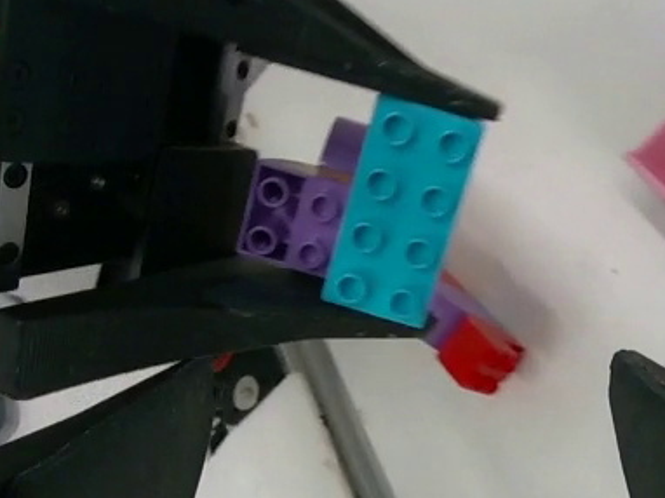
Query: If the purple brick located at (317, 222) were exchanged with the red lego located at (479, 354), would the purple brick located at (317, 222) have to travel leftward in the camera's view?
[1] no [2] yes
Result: [1]
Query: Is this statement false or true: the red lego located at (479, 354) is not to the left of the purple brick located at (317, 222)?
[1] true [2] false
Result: [1]
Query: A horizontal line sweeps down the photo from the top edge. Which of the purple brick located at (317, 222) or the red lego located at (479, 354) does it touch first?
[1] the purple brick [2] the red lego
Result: [1]
